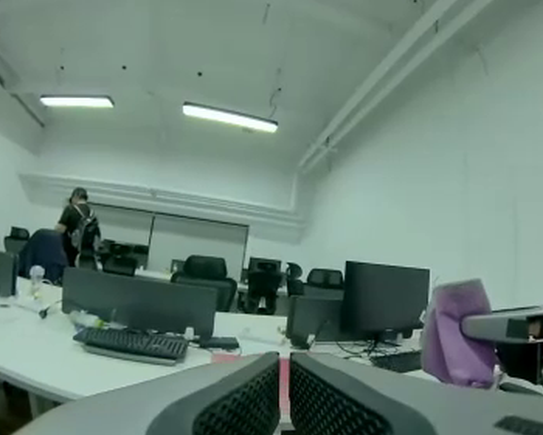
Query: Is the distance from the camera to pixel <487, 135> smaller than the distance from the camera to pixel <363, 252>? True or false?
Result: true
Query: How far away does pixel <385, 350> sit from the point where this was shot? Round it. Tell me briefly.
Result: Around 105 cm.
Query: Is pixel <114, 132> more than 900 cm from where the picture was taken? True or false?
Result: false
Query: Answer this for the image: pixel <202, 83> closer to the camera than pixel <356, 56>? True or false?
Result: false
Query: What's the depth to pixel <456, 179>? Round it. Tell me briefly.
Result: 136 cm or so.
